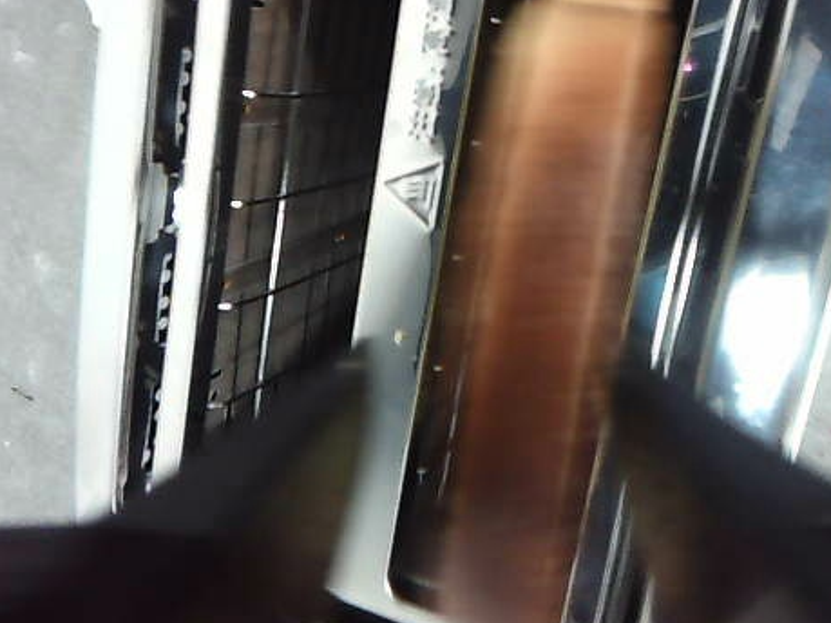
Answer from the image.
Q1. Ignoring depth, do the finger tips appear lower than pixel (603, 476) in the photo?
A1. no

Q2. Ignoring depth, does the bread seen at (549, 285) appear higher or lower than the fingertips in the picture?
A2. higher

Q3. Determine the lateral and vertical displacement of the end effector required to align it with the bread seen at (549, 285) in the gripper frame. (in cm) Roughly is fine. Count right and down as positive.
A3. [1, -1]

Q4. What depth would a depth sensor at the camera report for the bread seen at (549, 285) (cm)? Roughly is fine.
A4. 14

